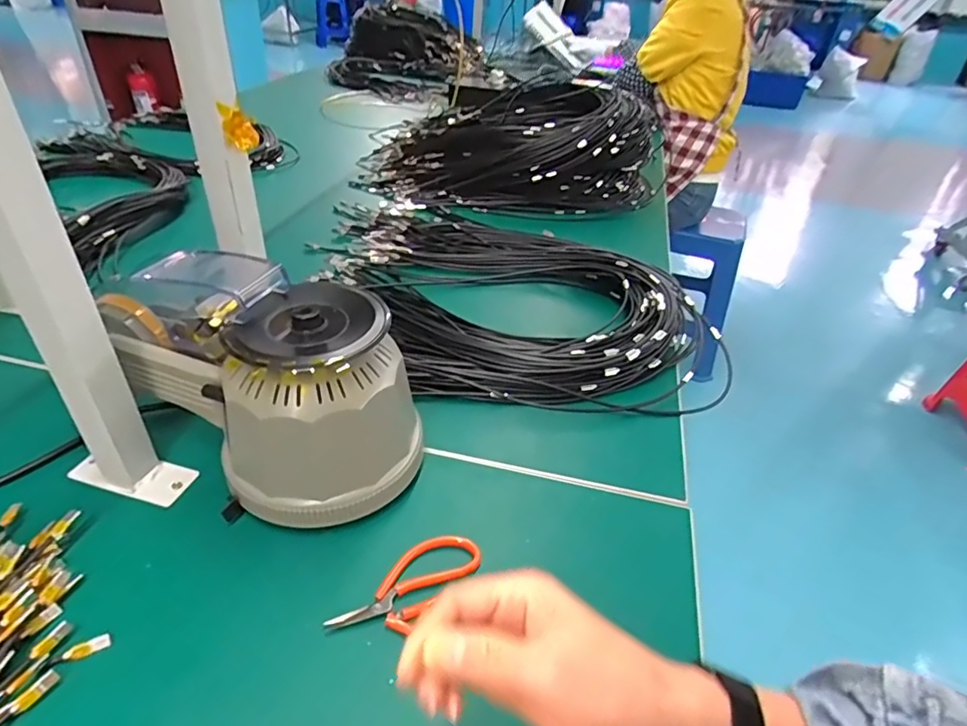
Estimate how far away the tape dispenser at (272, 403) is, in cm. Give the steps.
Edges: (127, 380), (407, 380)
True span: about 23.2 cm
Span in pixels = 407 - 127 = 280 px
Focal length: about 560 px
Depth = focal length * true span / span in pixels = 560 * 23.2 / 280 = 46.4 cm
